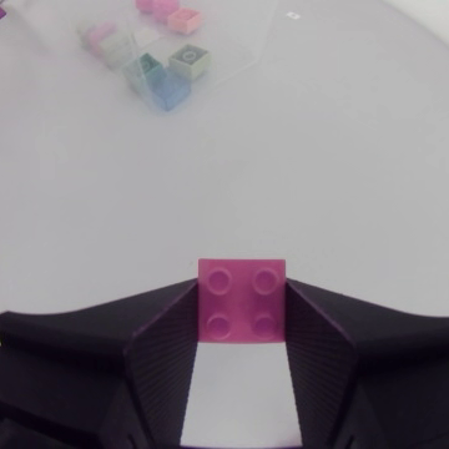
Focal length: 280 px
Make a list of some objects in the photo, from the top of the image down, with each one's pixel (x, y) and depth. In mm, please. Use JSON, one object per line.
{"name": "green toy brick", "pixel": [191, 60], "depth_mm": 227}
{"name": "blue toy brick", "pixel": [168, 91], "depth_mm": 238}

